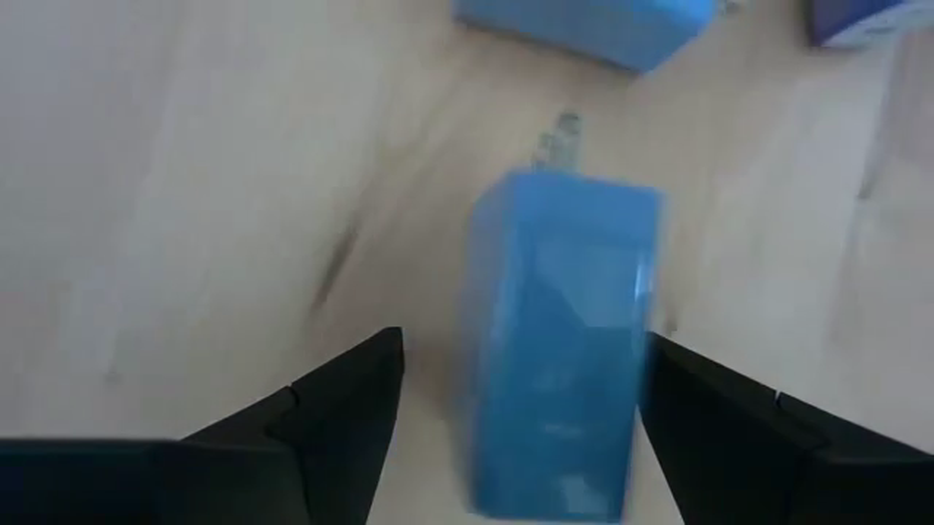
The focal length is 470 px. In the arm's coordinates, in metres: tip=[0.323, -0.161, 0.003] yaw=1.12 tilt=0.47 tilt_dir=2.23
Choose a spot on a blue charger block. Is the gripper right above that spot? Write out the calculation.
Blue charger block: pixel (628, 31)
Spot straight below the gripper: (515, 349)
Gap right in the image ≈ 0.025 m
Gap up in the image ≈ 0.073 m
Image right, in the arm's axes = (cos(yaw), sin(yaw)) = (cos(1.12), sin(1.12)) = (0.436, 0.900)
Image up, in the arm's axes = (-sin(yaw), cos(yaw)) = (-0.900, 0.436)
Move = gap right × image right + gap up × image up = 0.025 × (0.436, 0.900) + 0.073 × (-0.900, 0.436) = (-0.055, 0.054) m
New position = tip + move = (0.323, -0.161) + (-0.055, 0.054) = (0.268, -0.107) m
Distance to move = √((-0.055)² + 0.054²) = 0.077 m
Lined up (within 0.02 m)? 0.077 ≥ 0.02, so no
